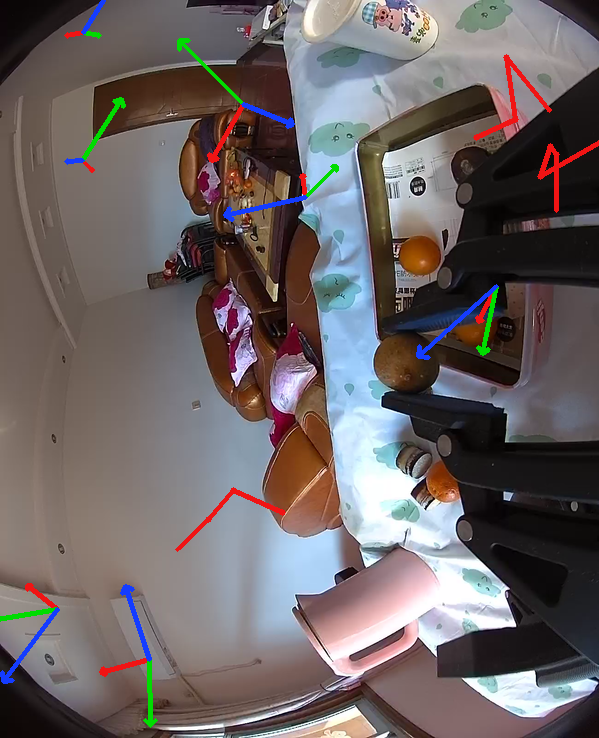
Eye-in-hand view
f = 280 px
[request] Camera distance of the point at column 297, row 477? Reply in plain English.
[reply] The image puts the point at column 297, row 477 at a depth of 120 centimetres.
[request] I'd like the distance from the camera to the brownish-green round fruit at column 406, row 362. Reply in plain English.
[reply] Along the camera's viewing axis, the brownish-green round fruit at column 406, row 362 is 11 centimetres out.
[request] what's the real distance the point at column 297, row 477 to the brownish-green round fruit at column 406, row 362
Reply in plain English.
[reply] The direct distance between the point at column 297, row 477 and the brownish-green round fruit at column 406, row 362 works out to 121 centimetres.
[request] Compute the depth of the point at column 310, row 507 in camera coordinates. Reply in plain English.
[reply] The estimated depth of the point at column 310, row 507 from the camera is 134 centimetres.
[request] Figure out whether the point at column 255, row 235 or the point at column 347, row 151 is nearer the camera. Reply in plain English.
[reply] Comparing the point at column 347, row 151 with the point at column 255, row 235, the nearer to the camera is the point at column 347, row 151.
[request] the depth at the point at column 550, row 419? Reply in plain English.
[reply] The z-distance from the camera to the point at column 550, row 419 is 16 centimetres.
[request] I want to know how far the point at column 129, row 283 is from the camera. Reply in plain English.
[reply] The point at column 129, row 283 sits 377 centimetres from the camera.
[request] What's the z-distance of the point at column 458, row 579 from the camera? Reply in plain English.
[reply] The image puts the point at column 458, row 579 at a depth of 27 centimetres.
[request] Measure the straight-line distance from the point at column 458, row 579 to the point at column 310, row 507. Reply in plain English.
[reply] The distance of the point at column 458, row 579 from the point at column 310, row 507 is about 118 centimetres.
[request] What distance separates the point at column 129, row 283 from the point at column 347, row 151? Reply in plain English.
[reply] Measured in 3D, the distance from the point at column 129, row 283 to the point at column 347, row 151 is 487 centimetres.
